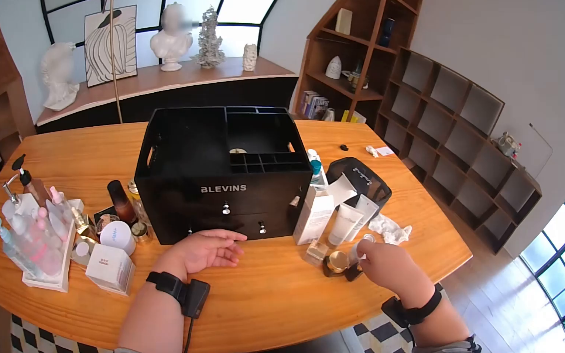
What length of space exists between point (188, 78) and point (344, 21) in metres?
1.554

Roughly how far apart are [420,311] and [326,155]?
0.553 metres

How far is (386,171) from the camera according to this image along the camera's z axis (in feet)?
2.535

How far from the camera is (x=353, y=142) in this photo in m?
0.865

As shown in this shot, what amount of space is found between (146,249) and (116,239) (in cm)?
7.0

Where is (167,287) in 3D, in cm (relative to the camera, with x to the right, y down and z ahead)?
(-18.1, 17.8, 29.4)

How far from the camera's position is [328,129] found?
92.2cm

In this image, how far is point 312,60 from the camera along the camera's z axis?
2129mm

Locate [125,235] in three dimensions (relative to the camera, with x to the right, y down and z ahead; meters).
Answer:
(-0.312, 0.120, 0.363)

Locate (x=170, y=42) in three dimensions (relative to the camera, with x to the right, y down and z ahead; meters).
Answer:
(-1.112, -1.317, 1.756)

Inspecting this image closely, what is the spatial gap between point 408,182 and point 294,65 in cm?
192.7

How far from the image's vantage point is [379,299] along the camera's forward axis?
0.403 meters

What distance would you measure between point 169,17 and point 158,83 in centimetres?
68.4

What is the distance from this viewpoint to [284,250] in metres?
0.474

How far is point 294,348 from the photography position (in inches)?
16.23

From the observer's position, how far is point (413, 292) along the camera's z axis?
28.3cm

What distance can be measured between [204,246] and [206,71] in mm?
2089

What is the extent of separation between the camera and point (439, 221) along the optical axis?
0.607 metres
